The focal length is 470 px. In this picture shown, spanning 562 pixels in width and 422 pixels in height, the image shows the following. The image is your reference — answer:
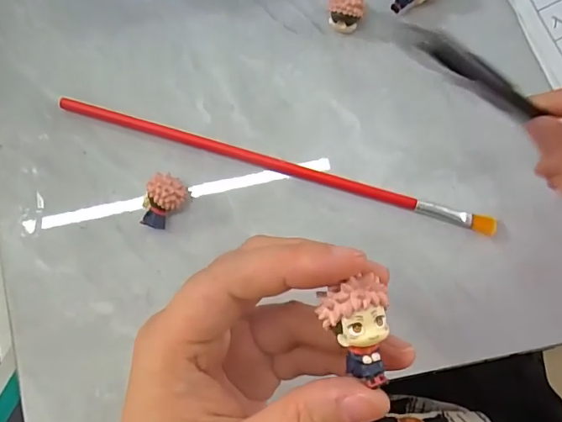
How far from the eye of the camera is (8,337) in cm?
26.1

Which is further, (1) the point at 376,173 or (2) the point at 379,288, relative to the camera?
(1) the point at 376,173

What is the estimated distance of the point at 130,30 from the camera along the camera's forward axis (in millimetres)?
276

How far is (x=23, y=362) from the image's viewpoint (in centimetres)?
26.0

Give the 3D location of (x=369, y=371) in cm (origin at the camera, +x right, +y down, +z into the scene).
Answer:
(2.5, 4.5, 13.2)

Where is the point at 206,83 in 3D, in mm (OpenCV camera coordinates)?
(-43, -73, 271)

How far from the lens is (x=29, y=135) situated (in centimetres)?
26.8

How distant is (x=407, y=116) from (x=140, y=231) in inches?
6.40

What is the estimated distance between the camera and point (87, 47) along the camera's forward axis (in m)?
0.276

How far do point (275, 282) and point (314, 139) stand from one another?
15.2 cm

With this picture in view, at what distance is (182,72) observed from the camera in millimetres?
272

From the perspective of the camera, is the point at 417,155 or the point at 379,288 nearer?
the point at 379,288

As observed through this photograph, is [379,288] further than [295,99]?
No

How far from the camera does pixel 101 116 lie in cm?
27.0

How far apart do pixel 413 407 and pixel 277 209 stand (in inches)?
6.29

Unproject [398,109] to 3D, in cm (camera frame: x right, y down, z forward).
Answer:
(6.6, -5.7, 26.7)

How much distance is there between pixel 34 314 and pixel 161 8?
0.189 m

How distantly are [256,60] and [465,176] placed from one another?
136mm

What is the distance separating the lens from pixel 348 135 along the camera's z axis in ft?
0.879

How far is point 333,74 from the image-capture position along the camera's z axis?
0.881 feet

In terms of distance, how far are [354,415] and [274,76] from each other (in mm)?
196
